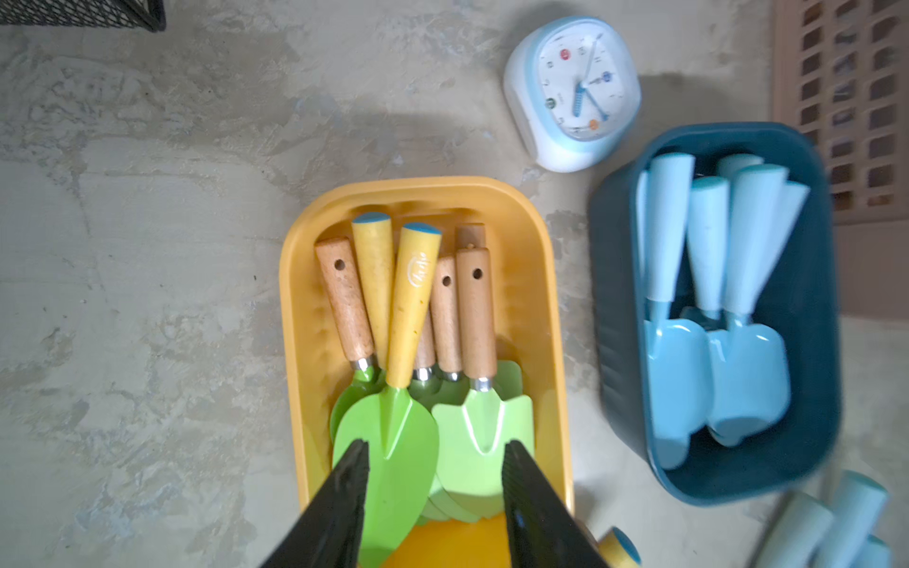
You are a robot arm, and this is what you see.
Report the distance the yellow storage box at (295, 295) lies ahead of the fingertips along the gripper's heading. 96 mm more.
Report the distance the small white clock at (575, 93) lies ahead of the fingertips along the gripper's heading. 199 mm more.
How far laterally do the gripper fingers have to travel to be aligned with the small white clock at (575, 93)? Estimate: 94 mm right.
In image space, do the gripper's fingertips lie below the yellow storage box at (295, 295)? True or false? True.
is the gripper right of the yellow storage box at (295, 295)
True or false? true
